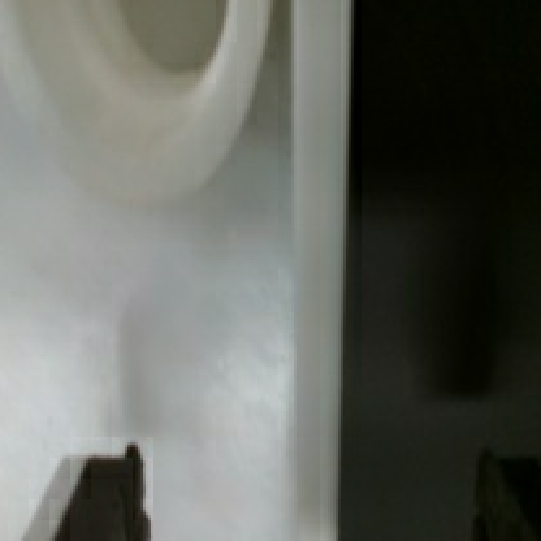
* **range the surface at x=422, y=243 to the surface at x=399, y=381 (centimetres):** 2
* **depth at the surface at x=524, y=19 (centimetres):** 8
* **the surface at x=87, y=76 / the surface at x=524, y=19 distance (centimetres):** 9
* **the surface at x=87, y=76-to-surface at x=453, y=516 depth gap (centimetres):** 3
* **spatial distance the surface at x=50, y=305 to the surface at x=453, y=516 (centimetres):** 11
